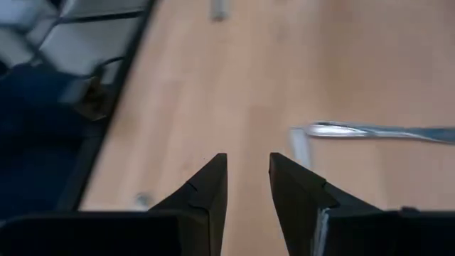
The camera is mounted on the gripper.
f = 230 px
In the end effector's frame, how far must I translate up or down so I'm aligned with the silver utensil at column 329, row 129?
Move 3.3 cm down.
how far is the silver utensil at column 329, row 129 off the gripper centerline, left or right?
Maybe 10.1 cm to the right.
